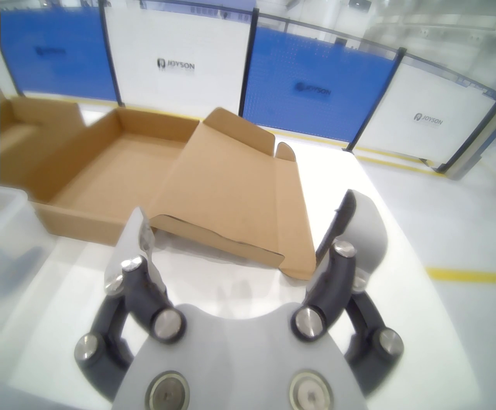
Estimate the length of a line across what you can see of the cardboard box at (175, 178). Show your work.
True span ≈ 48.5 cm
Opposite edges: (49, 156), (303, 201)
Span in the image = √((303 − 49)² + (201 − 156)²) = 258 px
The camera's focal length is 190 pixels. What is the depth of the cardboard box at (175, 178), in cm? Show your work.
Depth = focal length × true span ÷ span in the image = 190 × 48.5 ÷ 258 = 35.7 cm
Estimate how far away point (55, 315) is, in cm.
20.5
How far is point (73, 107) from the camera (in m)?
0.43
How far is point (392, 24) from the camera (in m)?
1.60
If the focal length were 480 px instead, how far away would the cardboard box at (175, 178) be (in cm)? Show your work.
Depth = focal length × true span ÷ span in the image = 480 × 48.5 ÷ 258 = 90.2 cm
